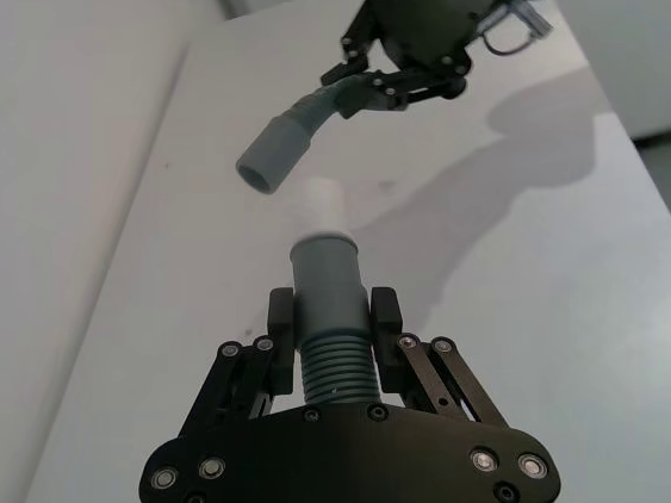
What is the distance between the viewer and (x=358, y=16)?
0.908 feet

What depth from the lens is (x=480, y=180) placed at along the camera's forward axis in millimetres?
381

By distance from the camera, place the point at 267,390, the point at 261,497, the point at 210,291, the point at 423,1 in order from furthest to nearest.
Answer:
1. the point at 210,291
2. the point at 423,1
3. the point at 267,390
4. the point at 261,497

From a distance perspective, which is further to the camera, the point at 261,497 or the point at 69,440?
the point at 69,440

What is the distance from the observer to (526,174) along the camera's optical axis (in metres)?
0.37

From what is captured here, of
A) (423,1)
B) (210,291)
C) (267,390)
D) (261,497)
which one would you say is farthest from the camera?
(210,291)

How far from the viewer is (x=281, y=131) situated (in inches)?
9.75

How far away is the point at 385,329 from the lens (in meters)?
0.15

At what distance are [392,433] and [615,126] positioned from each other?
375 millimetres

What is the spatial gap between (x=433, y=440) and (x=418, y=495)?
14 mm

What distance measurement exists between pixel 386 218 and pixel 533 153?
13.0cm

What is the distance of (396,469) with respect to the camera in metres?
0.10

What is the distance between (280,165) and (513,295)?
0.597 feet

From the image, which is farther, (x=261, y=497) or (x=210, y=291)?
(x=210, y=291)

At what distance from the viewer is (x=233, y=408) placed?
0.402ft

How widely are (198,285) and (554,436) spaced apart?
0.28 m

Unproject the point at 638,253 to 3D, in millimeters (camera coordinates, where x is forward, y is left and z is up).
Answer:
(313, -199, -1)

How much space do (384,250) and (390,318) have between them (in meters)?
0.21

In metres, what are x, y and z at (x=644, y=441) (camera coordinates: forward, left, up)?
(0.257, -0.167, -0.103)

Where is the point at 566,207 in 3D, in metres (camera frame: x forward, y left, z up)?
(0.346, -0.169, 0.032)

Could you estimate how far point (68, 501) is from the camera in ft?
0.95

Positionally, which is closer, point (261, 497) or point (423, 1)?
point (261, 497)

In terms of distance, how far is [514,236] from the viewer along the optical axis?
1.127 ft
